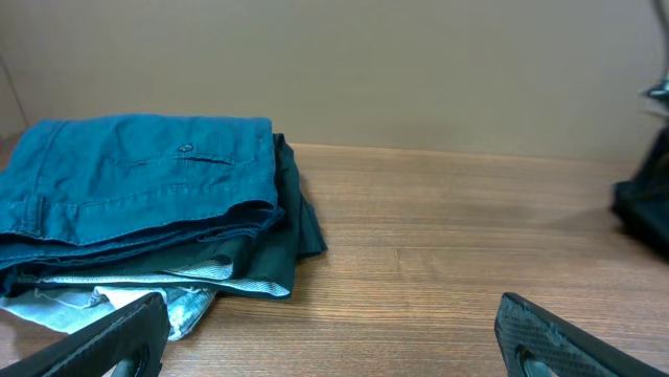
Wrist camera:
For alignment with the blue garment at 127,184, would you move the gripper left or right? left
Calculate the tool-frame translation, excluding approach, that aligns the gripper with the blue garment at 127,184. left by 18.3 cm, down by 5.5 cm
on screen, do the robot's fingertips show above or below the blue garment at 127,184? below
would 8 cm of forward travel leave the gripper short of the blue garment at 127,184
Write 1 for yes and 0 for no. 1
